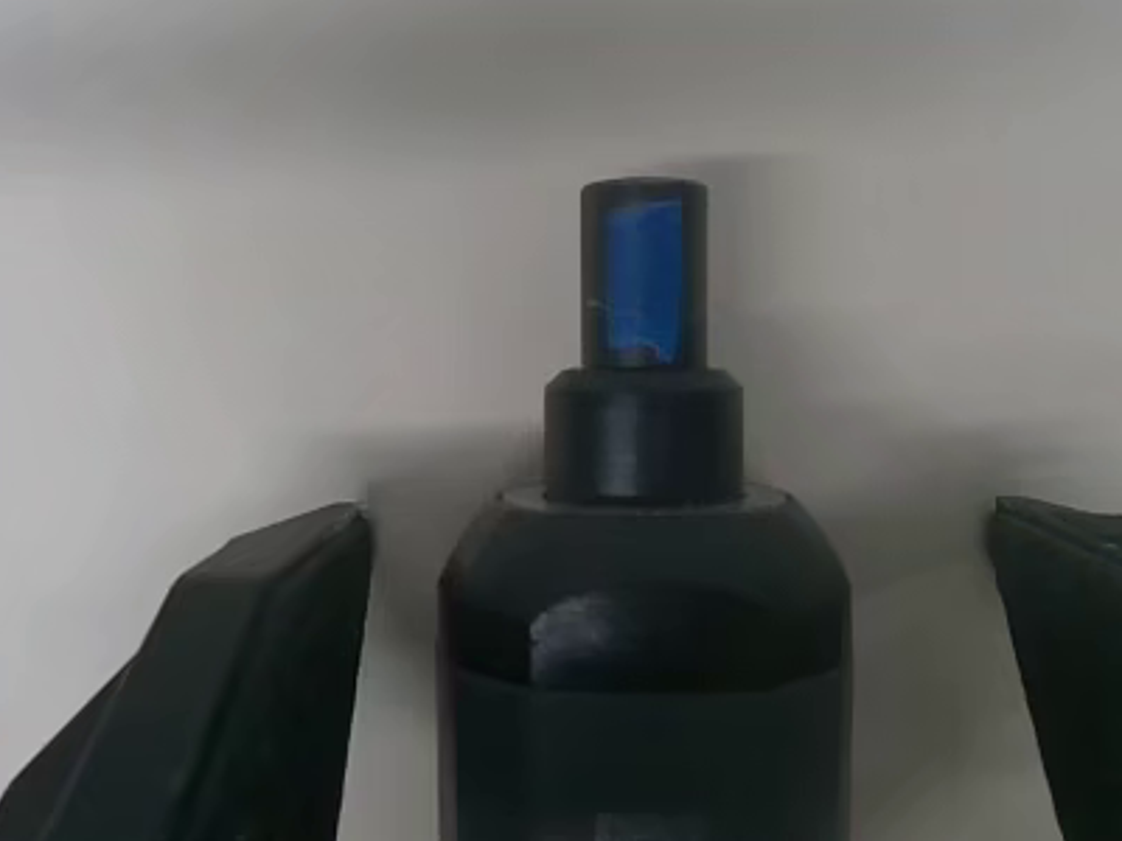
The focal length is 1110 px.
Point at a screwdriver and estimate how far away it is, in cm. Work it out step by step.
Location: (643, 685)
Opposite edges: (438, 641), (851, 641)
Size in the image = 851 − 438 = 413 px
Physical size ≈ 3.2 cm
Depth = focal length × physical size / size in the image = 1110 × 3.2 / 413 = 8.6 cm
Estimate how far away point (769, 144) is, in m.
0.103
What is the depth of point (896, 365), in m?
0.105
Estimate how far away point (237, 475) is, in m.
0.107
